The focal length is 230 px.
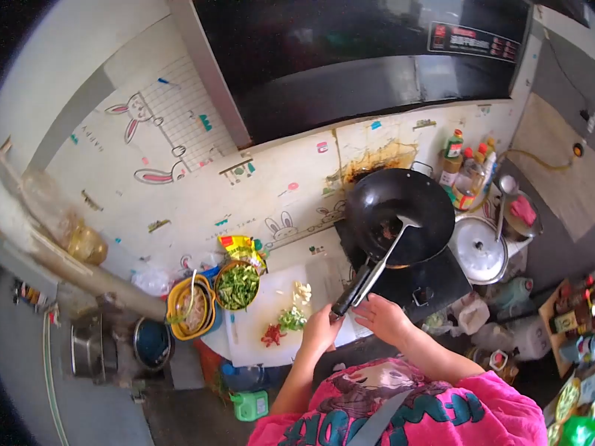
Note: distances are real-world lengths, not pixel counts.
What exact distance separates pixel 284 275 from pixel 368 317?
17.04 inches

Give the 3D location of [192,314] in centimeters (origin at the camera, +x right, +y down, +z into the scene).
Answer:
(-40.4, 33.6, 75.3)

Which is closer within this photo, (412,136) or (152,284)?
(412,136)

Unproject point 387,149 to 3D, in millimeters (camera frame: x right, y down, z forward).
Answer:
(273, -233, 648)

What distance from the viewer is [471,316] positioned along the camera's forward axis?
3.130 feet

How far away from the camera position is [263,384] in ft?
3.072

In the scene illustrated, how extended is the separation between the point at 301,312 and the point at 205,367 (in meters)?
0.986

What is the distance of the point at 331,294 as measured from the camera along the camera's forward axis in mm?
737

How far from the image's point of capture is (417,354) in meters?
0.319

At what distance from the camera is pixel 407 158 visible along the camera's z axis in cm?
70.0

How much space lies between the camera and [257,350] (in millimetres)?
686

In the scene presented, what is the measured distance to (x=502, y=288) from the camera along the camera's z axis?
859mm

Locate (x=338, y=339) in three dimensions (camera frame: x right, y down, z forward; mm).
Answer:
(124, 367, 651)

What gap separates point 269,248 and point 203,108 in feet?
1.938

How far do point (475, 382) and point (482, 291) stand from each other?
1.114m

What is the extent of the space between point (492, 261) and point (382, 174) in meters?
0.541

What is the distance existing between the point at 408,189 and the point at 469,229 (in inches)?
13.63

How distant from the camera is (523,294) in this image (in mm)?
731

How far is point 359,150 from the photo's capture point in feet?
2.059
